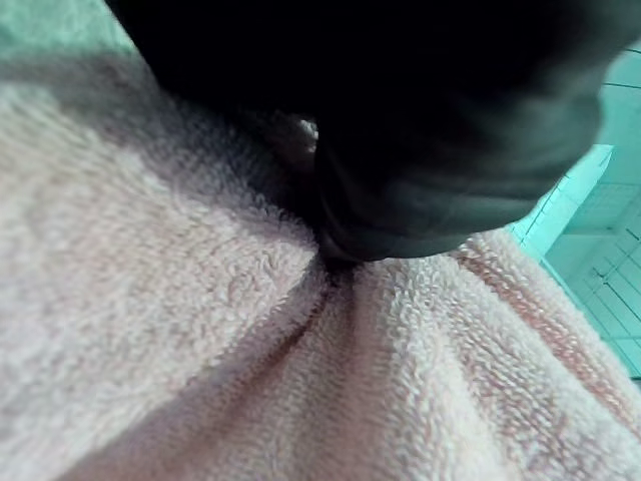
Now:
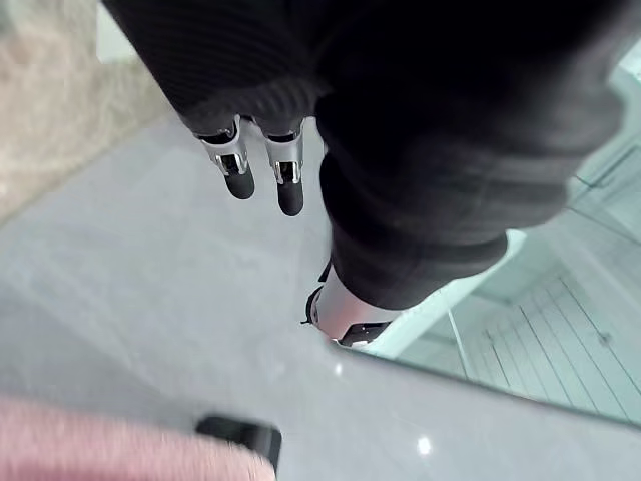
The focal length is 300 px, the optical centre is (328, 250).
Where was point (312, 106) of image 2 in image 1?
on the gripper
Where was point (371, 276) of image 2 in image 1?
on the gripper
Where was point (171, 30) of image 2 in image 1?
on the gripper
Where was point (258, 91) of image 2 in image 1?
on the gripper
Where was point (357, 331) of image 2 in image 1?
on the gripper
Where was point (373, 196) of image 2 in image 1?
on the gripper
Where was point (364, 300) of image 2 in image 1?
on the gripper
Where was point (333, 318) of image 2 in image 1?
moved
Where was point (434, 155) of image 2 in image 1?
on the gripper
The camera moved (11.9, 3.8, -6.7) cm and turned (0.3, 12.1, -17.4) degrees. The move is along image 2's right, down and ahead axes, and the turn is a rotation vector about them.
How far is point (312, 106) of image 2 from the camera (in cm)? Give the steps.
Same point in image 1: it moves with the camera, so can't triangulate
Depth by eye ≈ 7.7 cm
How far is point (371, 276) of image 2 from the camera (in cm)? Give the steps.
Same point in image 1: it moves with the camera, so can't triangulate
Depth by eye ≈ 8.6 cm
